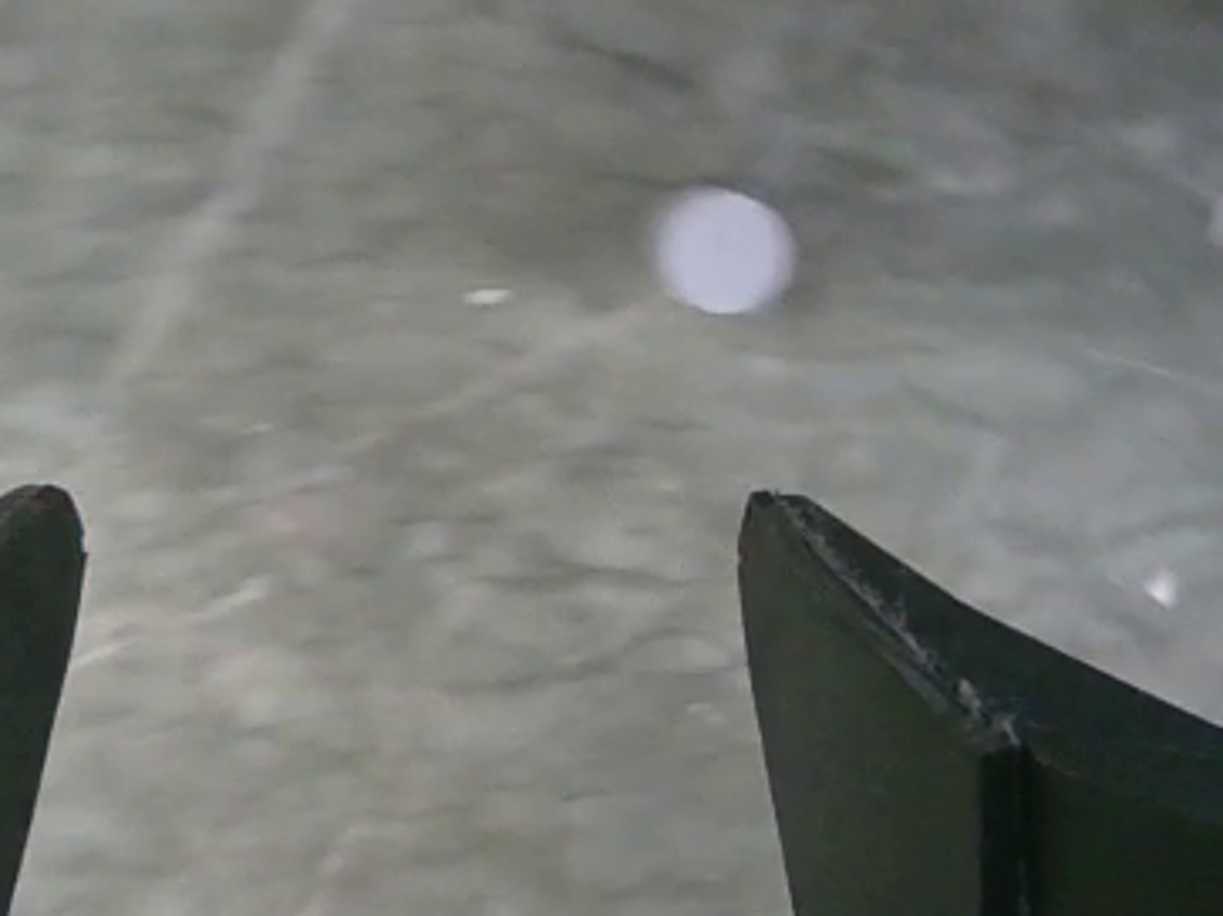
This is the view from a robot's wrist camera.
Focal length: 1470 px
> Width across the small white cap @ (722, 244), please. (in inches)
1.0
